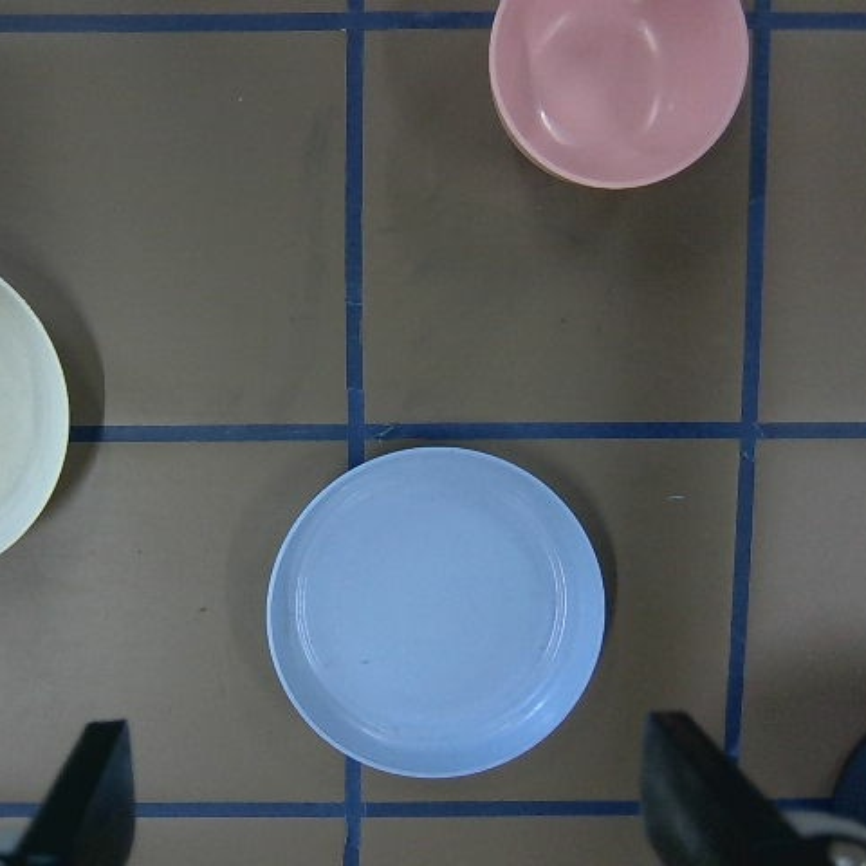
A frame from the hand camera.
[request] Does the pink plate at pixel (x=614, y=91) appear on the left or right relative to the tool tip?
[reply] Right, I think.
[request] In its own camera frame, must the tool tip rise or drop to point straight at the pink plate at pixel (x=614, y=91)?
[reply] Should be up.
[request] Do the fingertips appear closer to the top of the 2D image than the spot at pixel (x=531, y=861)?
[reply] Yes.
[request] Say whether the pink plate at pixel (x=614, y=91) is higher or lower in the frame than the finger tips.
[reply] The pink plate at pixel (x=614, y=91) is higher in the frame.
